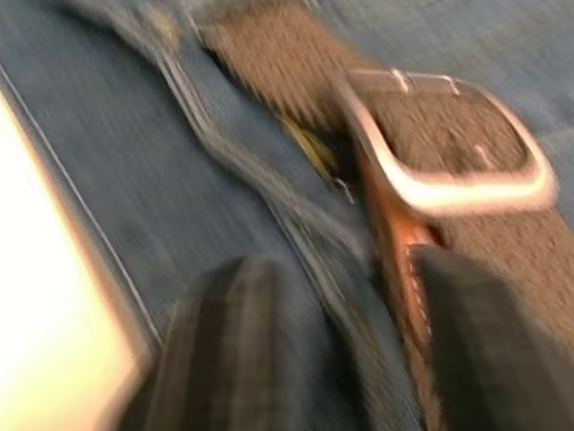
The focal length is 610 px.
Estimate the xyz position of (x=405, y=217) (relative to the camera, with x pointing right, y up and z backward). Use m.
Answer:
(0.021, 0.000, -0.110)

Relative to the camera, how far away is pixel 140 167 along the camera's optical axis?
0.13 m

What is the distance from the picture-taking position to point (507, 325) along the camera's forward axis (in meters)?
0.07

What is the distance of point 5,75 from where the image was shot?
0.15m

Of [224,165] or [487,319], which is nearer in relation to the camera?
[487,319]

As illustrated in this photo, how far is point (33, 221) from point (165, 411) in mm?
84

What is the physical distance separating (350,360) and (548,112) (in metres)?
0.09

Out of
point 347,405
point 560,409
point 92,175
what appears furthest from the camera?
point 92,175

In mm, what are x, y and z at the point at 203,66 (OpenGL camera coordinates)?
(-19, 34, -138)

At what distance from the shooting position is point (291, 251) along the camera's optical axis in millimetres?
120

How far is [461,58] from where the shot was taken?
0.17 meters

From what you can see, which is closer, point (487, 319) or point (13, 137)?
point (487, 319)

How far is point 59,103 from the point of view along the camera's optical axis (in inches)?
5.80

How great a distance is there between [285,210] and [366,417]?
43 millimetres

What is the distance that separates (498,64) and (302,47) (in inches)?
2.33

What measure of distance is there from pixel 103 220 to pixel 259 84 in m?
0.04

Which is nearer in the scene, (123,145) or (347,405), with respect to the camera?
(347,405)

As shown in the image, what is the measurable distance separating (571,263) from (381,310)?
37 millimetres

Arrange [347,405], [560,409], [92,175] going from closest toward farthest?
[560,409]
[347,405]
[92,175]

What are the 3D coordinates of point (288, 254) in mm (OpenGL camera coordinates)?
(0, -7, -120)

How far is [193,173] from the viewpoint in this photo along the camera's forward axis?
131 mm

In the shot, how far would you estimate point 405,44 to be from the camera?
0.17m

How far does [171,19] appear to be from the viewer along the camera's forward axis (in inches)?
5.57
